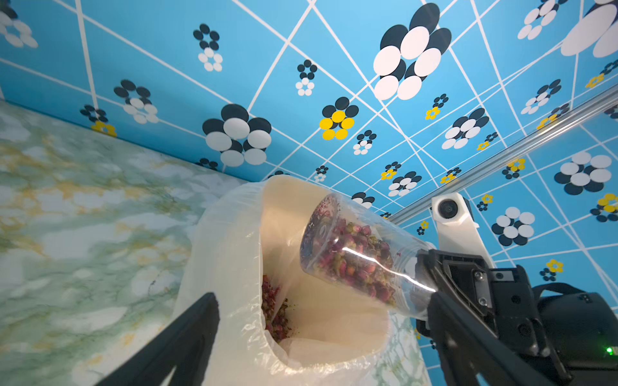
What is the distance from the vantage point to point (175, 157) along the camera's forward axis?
53.0 cm

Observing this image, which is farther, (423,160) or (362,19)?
(423,160)

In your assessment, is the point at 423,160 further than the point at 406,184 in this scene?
No

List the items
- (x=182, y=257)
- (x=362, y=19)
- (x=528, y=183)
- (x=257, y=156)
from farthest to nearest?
(x=528, y=183) → (x=257, y=156) → (x=182, y=257) → (x=362, y=19)

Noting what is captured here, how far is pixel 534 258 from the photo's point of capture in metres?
0.624

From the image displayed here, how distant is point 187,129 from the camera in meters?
0.474

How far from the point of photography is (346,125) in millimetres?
546

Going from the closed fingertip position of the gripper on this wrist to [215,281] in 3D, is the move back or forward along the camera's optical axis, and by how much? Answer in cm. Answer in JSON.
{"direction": "forward", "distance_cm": 10.3}

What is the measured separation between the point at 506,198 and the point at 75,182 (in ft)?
3.528

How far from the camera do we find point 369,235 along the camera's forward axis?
0.562 feet

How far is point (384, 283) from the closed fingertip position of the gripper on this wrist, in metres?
0.094

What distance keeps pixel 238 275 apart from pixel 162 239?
29.0 centimetres

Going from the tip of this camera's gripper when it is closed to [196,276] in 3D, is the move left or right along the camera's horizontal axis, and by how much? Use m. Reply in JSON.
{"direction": "left", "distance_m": 0.119}

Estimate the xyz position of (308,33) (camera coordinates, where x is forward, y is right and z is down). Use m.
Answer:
(0.375, -0.019, -0.240)

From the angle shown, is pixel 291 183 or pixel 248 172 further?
pixel 248 172

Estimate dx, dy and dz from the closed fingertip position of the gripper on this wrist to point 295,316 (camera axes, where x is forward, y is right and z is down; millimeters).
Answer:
(308, -44, 186)

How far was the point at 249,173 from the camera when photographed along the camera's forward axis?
61.9cm

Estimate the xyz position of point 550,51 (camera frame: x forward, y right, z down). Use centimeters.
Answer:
(47.6, 51.0, -26.9)

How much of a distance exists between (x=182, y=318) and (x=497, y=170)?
3.087ft

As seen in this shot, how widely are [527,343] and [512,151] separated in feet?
2.460

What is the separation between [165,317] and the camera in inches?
13.63

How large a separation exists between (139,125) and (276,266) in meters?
0.392

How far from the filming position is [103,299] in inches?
12.25

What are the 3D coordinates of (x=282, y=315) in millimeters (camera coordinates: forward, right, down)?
(414, -71, 241)

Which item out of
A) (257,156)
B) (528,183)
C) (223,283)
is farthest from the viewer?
(528,183)

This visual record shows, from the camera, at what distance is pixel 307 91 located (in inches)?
17.98

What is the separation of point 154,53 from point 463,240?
20.50 inches
